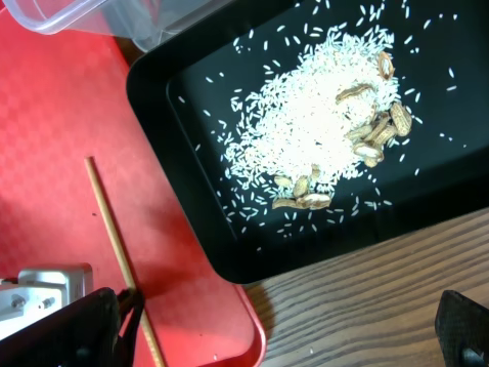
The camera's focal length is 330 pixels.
In the end effector's frame, what displacement reaches the red serving tray at (42, 114)? (Unit: cm) A rough figure will do. Reply in plain English.
=> 22 centimetres to the left, 0 centimetres up and 23 centimetres forward to reach the red serving tray at (42, 114).
